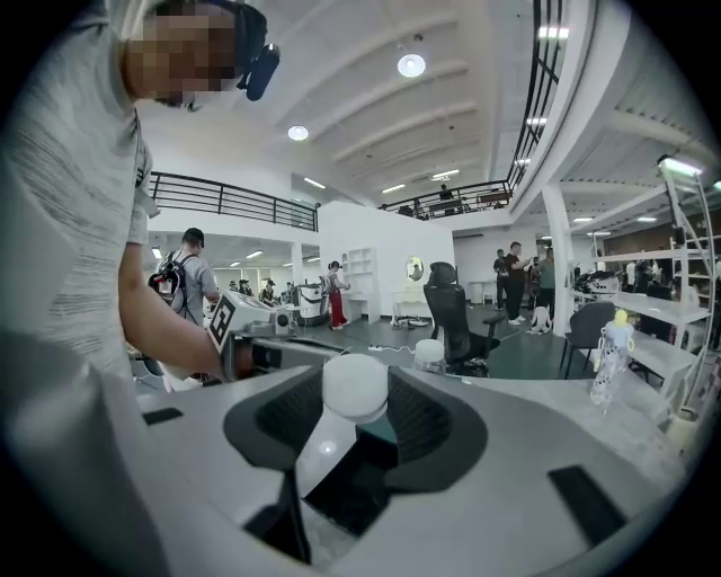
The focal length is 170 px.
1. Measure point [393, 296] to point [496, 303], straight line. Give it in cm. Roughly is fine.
338 cm
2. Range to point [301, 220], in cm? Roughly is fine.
514 cm
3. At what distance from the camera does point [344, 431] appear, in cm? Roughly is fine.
34 cm
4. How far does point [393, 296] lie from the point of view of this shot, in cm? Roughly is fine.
403 cm
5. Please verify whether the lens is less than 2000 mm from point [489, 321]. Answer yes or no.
yes
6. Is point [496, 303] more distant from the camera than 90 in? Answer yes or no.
yes
